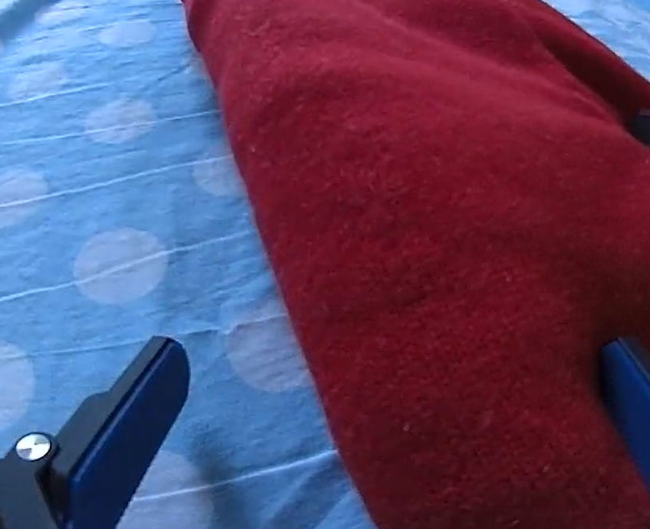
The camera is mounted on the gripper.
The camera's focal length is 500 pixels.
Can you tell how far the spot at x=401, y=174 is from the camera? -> 4.4 in.
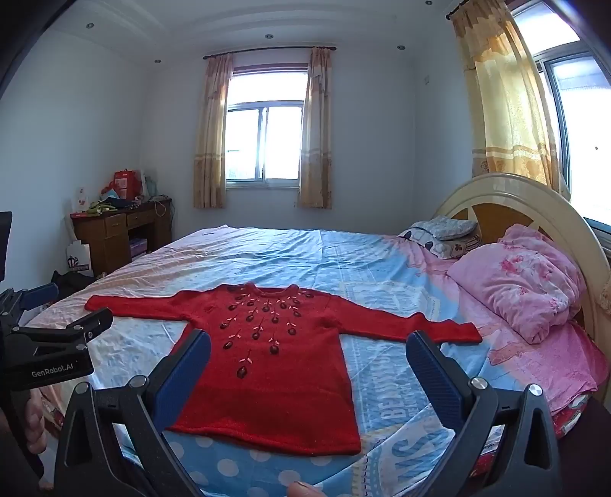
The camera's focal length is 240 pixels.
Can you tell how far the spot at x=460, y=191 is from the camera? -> 49.4 in.
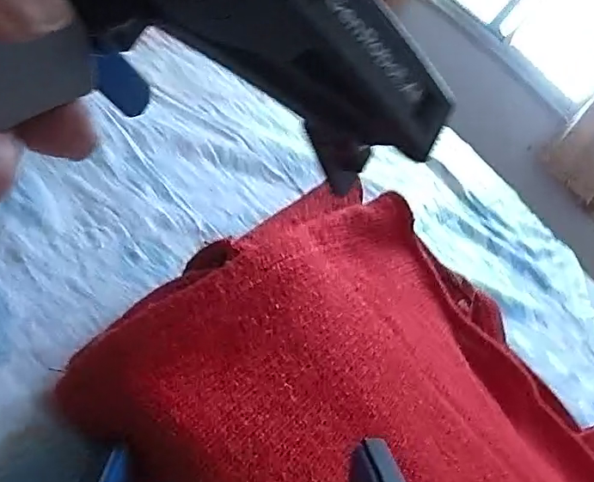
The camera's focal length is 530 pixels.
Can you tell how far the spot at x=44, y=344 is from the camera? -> 4.6 in.
